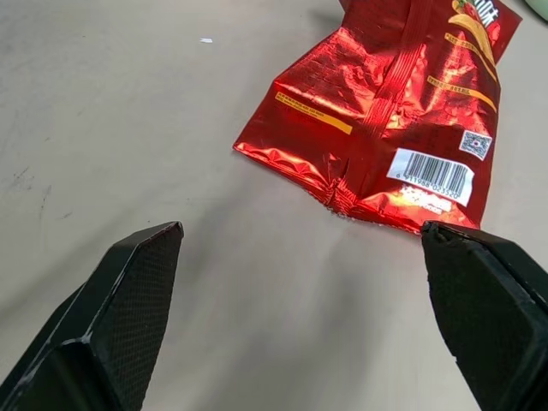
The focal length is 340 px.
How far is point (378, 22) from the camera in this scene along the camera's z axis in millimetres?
182

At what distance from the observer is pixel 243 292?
13.8cm

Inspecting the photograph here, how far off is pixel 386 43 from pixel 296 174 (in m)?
0.087

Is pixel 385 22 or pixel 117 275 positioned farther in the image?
pixel 385 22

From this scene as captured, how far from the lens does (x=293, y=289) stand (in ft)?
0.470

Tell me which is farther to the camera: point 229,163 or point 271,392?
point 229,163

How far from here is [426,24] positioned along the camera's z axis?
182 millimetres

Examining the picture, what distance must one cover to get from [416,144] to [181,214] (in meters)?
0.119

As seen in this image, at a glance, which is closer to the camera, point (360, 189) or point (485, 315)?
point (485, 315)

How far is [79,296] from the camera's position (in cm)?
6.3

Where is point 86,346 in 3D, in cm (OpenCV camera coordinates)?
(-3.0, 2.4, 5.6)

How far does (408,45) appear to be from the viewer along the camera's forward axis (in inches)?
6.99

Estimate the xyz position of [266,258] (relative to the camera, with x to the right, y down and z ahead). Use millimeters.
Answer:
(-1, 23, 149)

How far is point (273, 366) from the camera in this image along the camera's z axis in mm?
125

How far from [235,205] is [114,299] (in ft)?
0.329

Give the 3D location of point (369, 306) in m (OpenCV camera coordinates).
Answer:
(0.043, 0.043, 0.143)

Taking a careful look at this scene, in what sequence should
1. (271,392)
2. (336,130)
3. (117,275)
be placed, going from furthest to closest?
(336,130)
(271,392)
(117,275)

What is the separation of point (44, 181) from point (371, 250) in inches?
6.00

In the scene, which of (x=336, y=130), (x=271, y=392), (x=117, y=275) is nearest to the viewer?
(x=117, y=275)

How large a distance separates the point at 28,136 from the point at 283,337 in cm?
15.1

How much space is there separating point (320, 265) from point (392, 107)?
0.089m

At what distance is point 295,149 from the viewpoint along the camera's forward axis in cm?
16.9

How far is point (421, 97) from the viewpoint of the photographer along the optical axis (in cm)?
17.3
